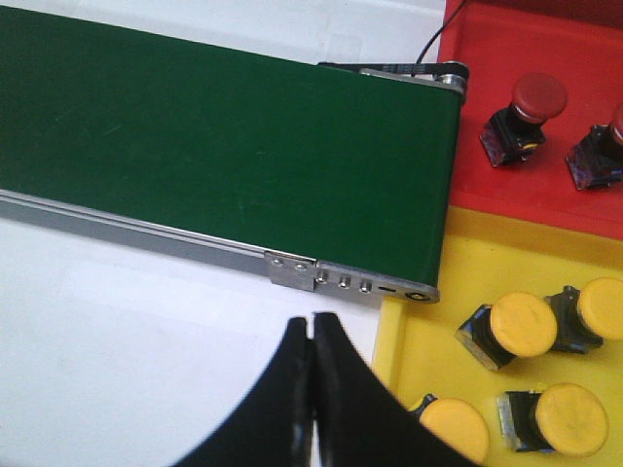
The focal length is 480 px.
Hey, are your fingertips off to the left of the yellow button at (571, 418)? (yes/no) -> yes
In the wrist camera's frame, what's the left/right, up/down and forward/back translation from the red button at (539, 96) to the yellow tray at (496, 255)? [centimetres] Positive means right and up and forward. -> -1.5, -11.4, 3.6
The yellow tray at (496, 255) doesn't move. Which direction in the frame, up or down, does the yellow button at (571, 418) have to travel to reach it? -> up
